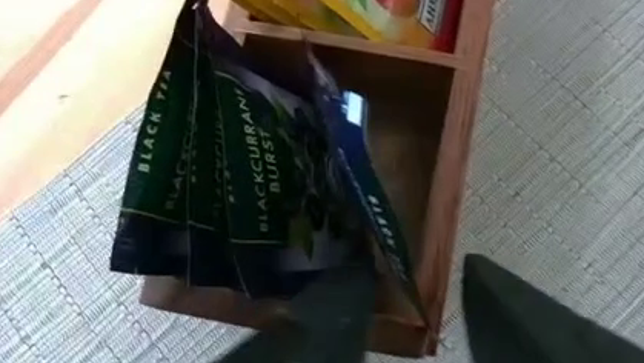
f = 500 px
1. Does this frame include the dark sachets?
Yes.
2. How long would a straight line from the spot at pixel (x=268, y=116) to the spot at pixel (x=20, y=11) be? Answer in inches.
Approx. 6.3 in.
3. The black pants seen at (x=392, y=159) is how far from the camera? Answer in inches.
I don't see any black pants in this image.
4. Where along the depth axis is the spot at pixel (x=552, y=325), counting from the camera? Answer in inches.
Approx. 2.7 in.
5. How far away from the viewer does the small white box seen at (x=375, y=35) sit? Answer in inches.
The camera can't see the small white box from here.
